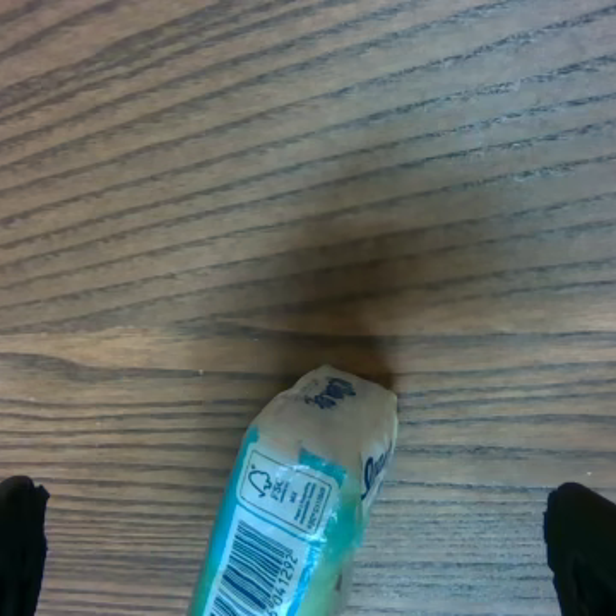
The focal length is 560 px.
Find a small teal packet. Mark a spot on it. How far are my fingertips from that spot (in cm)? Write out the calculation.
Where the fingertips would meet: at (308, 508), depth ~ 9.5 cm
Small teal packet: at (300, 497), depth ~ 10.1 cm
Ahead = object depth - fingertip depth = 10.1 - 9.5 = 0.6 cm
Right of the fingertips ~ -0.2 cm
Down from the fingertips ~ 0.0 cm
Total distance = sqrt(ahead**2 + right**2 + down**2) = sqrt(0.6**2 + (-0.2)**2 + 0.0**2) = 0.6 cm
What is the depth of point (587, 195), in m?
0.13
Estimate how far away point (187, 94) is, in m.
0.15
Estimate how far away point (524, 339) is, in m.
0.14
